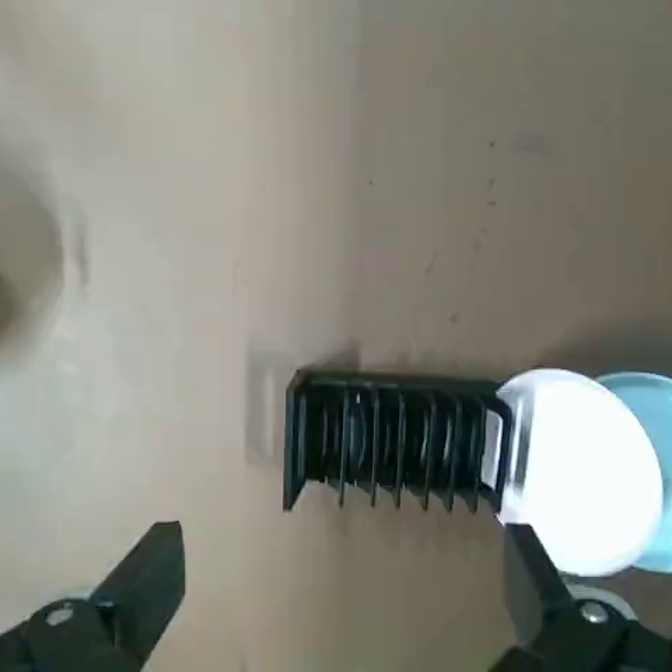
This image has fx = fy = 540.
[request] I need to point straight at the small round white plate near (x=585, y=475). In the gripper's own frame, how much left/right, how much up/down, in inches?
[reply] 8.0 inches right, 4.5 inches down
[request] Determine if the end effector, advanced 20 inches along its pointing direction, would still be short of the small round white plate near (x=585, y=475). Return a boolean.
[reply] false
